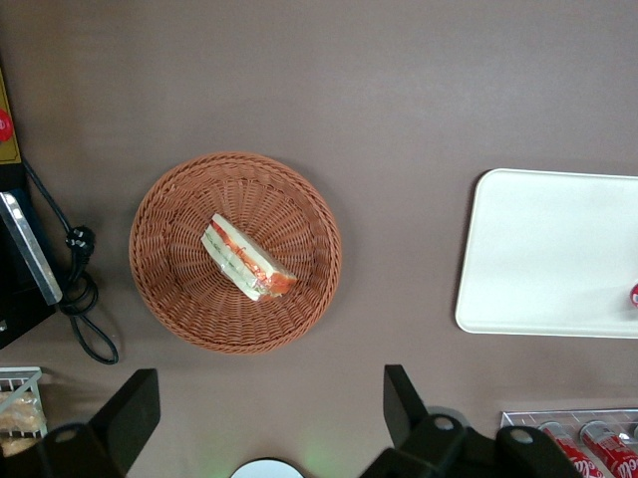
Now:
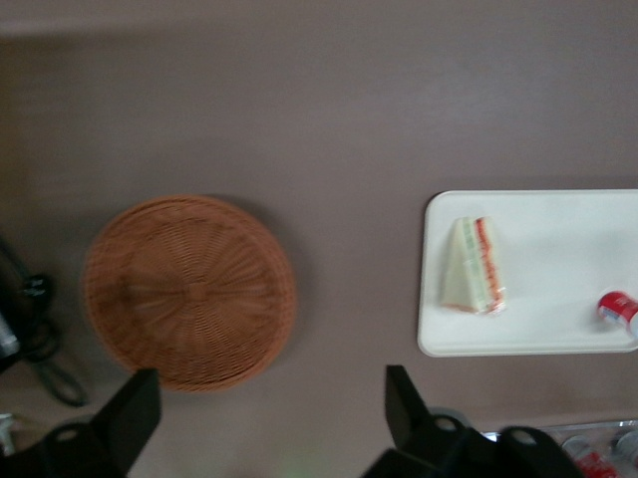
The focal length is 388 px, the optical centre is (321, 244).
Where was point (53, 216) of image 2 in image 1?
[101, 167]
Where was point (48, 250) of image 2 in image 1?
[93, 201]
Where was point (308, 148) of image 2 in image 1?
[365, 116]
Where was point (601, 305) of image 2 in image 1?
[634, 293]
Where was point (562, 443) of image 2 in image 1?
[582, 427]
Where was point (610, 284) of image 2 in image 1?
out of view
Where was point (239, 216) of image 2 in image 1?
[296, 177]
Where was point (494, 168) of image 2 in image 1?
[545, 150]
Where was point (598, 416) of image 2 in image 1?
[618, 402]
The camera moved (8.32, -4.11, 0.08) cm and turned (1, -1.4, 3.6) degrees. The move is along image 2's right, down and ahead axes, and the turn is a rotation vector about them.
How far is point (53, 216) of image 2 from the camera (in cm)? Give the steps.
Match in image 1: (101, 167)
Lens distortion: small
With the camera's turn undone = (101, 167) rotated by (-1, 1.4, -3.6) degrees = (110, 188)
Disparity in x = 110 - 53 = 57 px
Pixels from centre = 110 - 321 = -211 px
Depth = (focal length × move right - pixels from centre × move ahead) / disparity = (388 × 8.32 - (-211) × 0.08) / 57 = (3228.16 - (-16.88)) / 57 = 3245.04 / 57 = 56.9 cm
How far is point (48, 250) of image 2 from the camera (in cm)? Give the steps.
Match in image 1: (93, 201)
Lens distortion: small
With the camera's turn undone = (93, 201) rotated by (-1, 1.4, -3.6) degrees = (104, 222)
Disparity in x = 104 - 48 = 56 px
Pixels from centre = 104 - 321 = -217 px
Depth = (focal length × move right - pixels from centre × move ahead) / disparity = (388 × 8.32 - (-217) × 0.08) / 56 = (3228.16 - (-17.36)) / 56 = 3245.52 / 56 = 58.0 cm
